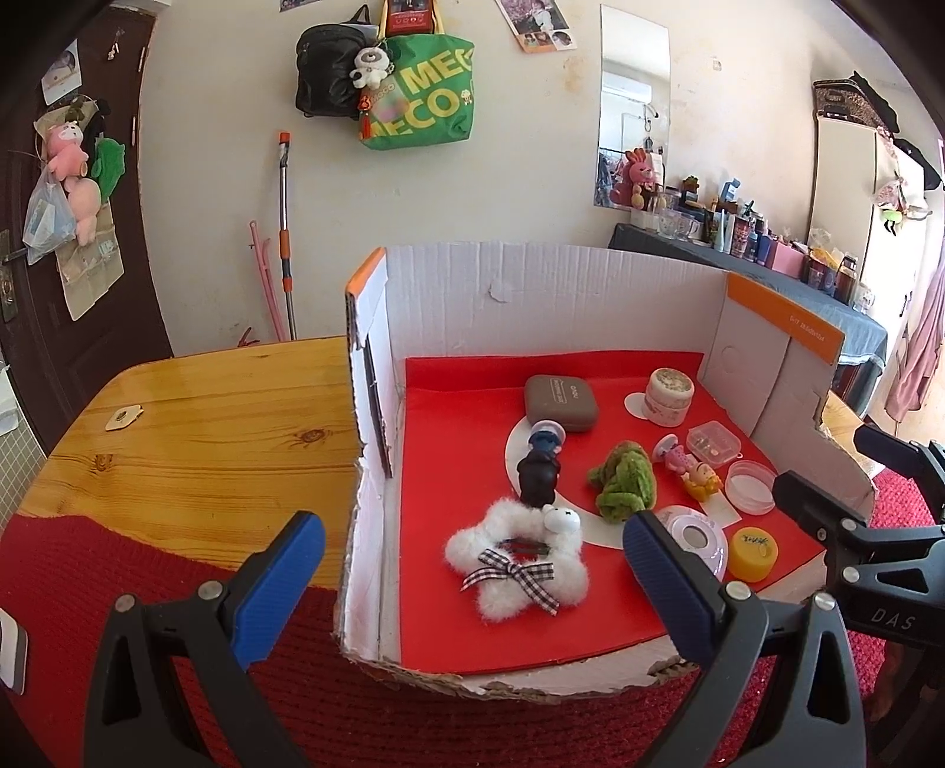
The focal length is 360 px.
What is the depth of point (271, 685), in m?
0.098
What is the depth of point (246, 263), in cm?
104.1
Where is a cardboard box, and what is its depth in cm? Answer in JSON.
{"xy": [444, 299], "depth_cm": 23.3}
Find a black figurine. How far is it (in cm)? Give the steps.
Position in the image: (539, 470)
Opposite edges: (521, 460), (560, 467)
Size in the image = √((560 - 521)² + (467 - 460)²) = 40 px
Real size ≈ 2.0 cm
Depth = focal length · real size / size in the image = 360 · 2.0 / 40 = 18.0 cm
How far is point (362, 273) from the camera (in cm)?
14.6
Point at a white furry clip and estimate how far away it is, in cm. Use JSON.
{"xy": [553, 526], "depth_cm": 14.9}
